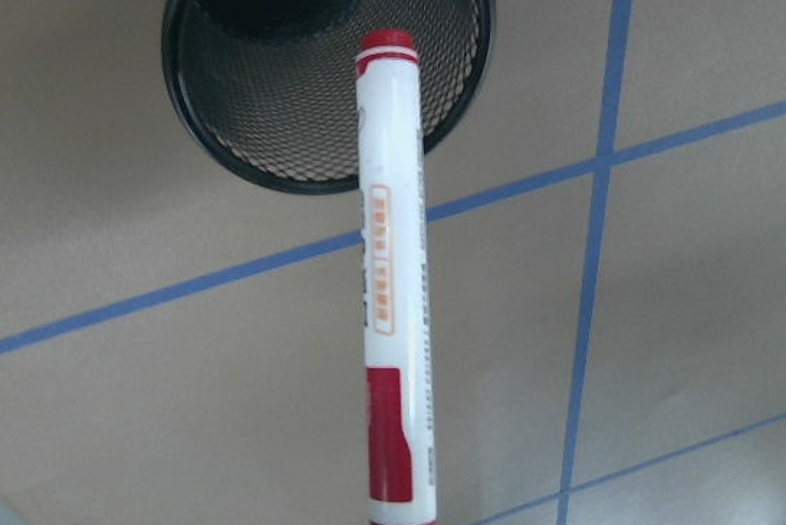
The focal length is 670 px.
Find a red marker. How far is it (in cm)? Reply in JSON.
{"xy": [398, 344], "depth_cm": 13.7}
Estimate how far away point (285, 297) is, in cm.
38.6
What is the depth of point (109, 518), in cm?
48.3
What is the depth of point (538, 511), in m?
0.650
